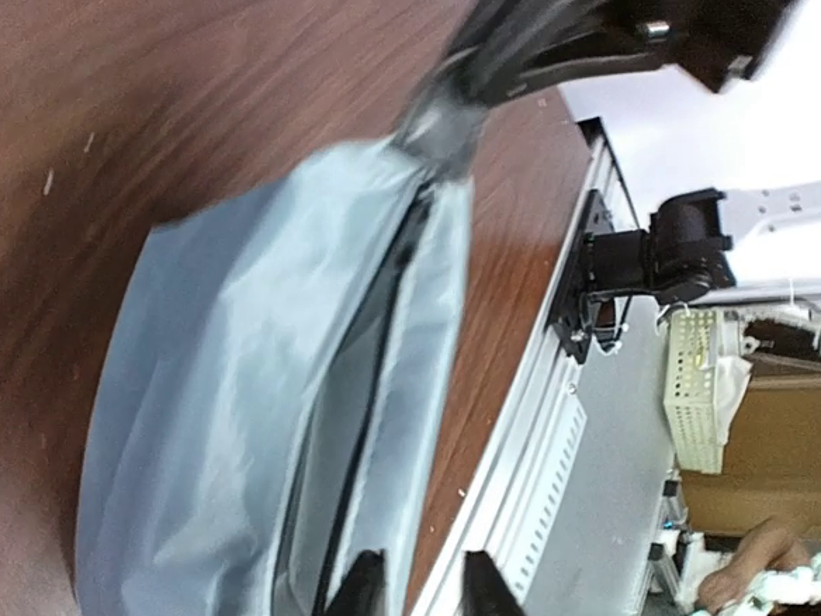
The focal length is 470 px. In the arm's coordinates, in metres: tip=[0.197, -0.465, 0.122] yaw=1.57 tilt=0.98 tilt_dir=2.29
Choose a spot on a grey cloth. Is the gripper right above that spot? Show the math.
Grey cloth: at (243, 379)
Spot straight below the gripper: (213, 488)
Offset right in the picture ~ -0.029 m (measured in the arm's xy plane; from this camera angle, the point appears right of the landing spot)
Offset up in the picture ~ 0.041 m
Picture right, in the arm's axes = (cos(yaw), sin(yaw)) = (cos(1.57), sin(1.57)) = (0.001, 1.000)
Picture up, in the arm's axes = (-sin(yaw), cos(yaw)) = (-1.000, 0.001)
Move = offset right * picture right + offset up * picture up = -0.029 * (0.001, 1.000) + 0.041 * (-1.000, 0.001) = (-0.041, -0.029) m
Goal = tip + move = (0.197, -0.465) + (-0.041, -0.029) = (0.156, -0.494) m
Distance to move = sqrt((-0.041)**2 + (-0.029)**2) = 0.050 m
Lined up (within 0.02 m)? 0.050 >= 0.02, so no
